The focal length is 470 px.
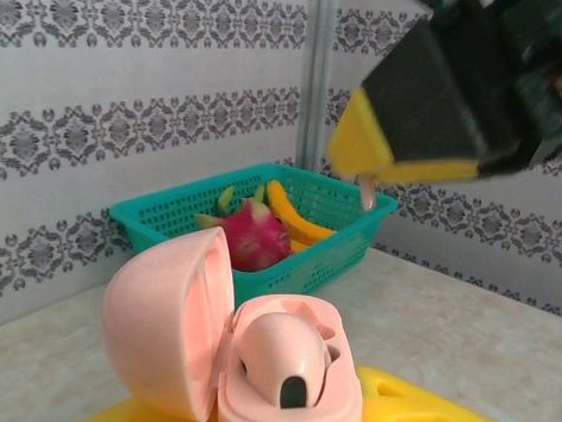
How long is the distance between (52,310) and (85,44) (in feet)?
1.036

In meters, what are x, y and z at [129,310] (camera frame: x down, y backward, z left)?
(0.013, -0.063, 0.020)

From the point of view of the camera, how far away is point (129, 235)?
0.599 m

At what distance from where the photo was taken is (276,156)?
872mm

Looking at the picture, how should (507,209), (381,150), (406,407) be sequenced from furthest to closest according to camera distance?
1. (507,209)
2. (381,150)
3. (406,407)

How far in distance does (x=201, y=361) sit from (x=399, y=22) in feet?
2.588

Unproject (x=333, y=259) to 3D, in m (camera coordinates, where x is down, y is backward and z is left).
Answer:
(0.065, -0.629, -0.071)

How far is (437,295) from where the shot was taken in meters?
0.666

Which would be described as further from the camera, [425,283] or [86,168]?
[425,283]

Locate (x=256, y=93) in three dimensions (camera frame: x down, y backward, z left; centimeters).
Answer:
(-19.3, -77.9, 4.0)

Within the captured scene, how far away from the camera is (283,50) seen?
0.803m

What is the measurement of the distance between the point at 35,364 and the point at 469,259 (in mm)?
650

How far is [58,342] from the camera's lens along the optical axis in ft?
1.687

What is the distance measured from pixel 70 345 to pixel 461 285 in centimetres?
53.7

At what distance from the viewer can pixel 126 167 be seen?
0.620m

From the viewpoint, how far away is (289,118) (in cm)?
87.0

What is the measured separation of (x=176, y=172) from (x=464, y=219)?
469mm

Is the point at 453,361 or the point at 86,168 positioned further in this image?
the point at 86,168

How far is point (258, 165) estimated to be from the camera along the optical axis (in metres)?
0.825

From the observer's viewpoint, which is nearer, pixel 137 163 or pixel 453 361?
pixel 453 361

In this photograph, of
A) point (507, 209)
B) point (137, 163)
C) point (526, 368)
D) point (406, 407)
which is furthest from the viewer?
point (507, 209)

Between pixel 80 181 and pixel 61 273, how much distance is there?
118 millimetres

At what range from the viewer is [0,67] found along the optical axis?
1.539 feet
